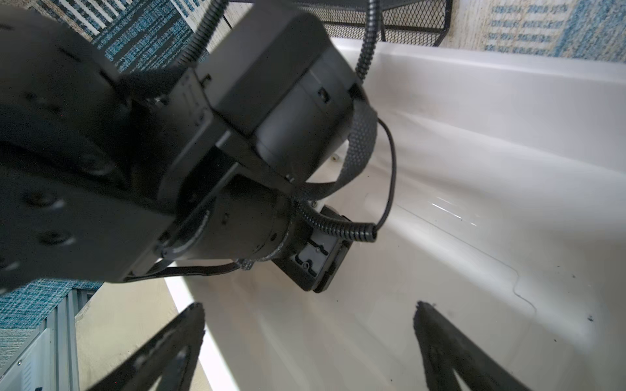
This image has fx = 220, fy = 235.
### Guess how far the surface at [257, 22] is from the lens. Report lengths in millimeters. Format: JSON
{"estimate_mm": 85}

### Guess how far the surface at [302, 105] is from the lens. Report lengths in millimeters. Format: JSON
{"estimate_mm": 94}

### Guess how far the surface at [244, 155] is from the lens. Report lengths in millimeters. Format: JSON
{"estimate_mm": 92}

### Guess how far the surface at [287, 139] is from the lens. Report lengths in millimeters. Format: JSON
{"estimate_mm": 97}

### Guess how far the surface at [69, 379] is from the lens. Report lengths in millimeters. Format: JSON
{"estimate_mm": 385}

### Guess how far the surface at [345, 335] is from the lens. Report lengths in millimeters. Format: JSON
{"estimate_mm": 248}

